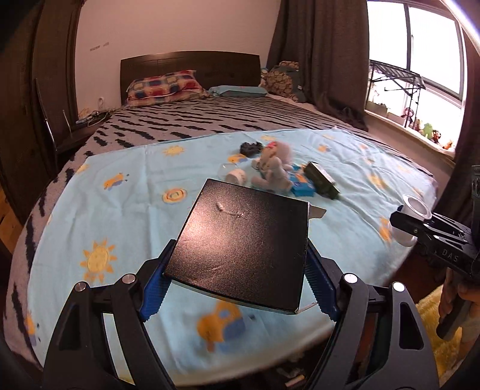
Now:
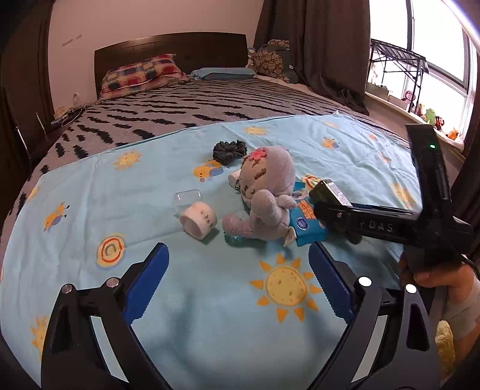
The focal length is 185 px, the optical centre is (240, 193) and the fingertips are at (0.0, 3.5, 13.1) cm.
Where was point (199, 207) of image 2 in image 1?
[238, 170]
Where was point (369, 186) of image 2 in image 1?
[348, 173]
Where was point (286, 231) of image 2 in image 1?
[287, 183]
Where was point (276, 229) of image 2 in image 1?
[281, 180]
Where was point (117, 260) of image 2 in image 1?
[182, 199]
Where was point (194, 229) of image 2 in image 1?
[235, 181]
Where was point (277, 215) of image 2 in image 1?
[282, 171]
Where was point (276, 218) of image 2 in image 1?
[281, 173]
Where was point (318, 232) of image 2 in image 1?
[308, 190]
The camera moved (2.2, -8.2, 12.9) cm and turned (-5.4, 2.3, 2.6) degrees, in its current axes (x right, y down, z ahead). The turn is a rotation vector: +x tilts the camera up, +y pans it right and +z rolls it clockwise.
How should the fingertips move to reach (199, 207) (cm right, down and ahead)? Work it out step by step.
Same point in image 1: (238, 170)
Lens distortion: small
With the camera's turn undone = (238, 170) rotated by (5.4, -2.3, -2.6) degrees = (229, 152)
Parallax in y = 152 - 207 = -55 px
Pixels from centre = 152 - 193 = -41 px
Depth = (focal length * move down - pixels from centre * move ahead) / parallax = (185 * (-8.2) - (-41) * 12.9) / (-55) = (-1517 - (-528.9)) / (-55) = -988.1 / (-55) = 18.0 cm
Right of the camera = (x - centre x) * depth / focal length = (199 - 240) * 18.0 / 185 = -4.0 cm
Down from the camera = (y - centre y) * depth / focal length = (207 - 193) * 18.0 / 185 = 1.4 cm
From the fingertips = (right, down, depth) - fingertips = (-4.0, 1.4, 18.0) - (0.0, 3.5, 13.1) = (-4.0, -2.1, 4.9) cm
If I closed now, would that point be between the fingertips? no
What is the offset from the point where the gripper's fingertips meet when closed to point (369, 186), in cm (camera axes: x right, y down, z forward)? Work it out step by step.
Same point in image 1: (348, 173)
Lens distortion: too large to triangulate
Depth ≈ 25.5 cm
Right of the camera ≈ 21.6 cm
Down from the camera ≈ -1.2 cm
From the fingertips = (right, down, depth) - fingertips = (21.6, -1.2, 25.5) - (0.0, 3.5, 13.1) = (21.6, -4.7, 12.4) cm
If I closed now, would that point be between the fingertips? no
